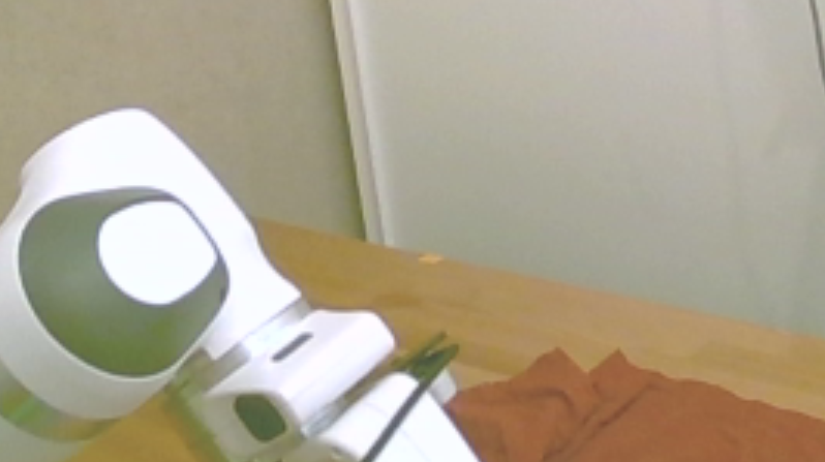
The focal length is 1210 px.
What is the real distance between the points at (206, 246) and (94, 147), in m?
0.08
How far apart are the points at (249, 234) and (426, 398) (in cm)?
12.3
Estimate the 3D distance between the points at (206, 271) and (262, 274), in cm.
6.3
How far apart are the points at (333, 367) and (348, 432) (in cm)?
2.9
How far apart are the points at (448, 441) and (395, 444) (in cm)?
2.4
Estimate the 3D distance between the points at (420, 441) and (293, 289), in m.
0.11
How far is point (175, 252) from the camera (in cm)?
51.3
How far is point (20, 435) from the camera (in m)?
0.49
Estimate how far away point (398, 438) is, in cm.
51.0
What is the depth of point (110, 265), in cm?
48.2
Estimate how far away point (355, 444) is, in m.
0.50
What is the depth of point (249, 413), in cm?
53.5
